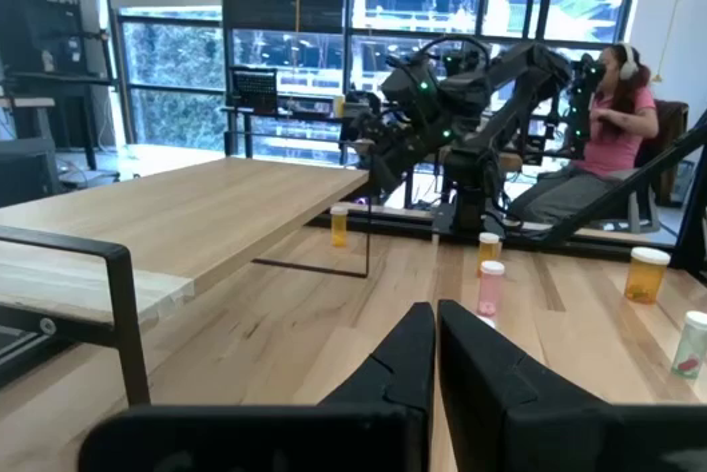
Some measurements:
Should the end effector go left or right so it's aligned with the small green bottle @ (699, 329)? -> right
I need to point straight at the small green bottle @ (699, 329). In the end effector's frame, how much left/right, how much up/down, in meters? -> right 0.28 meters, then down 0.16 meters
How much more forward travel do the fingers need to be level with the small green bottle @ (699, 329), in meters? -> about 0.27 meters
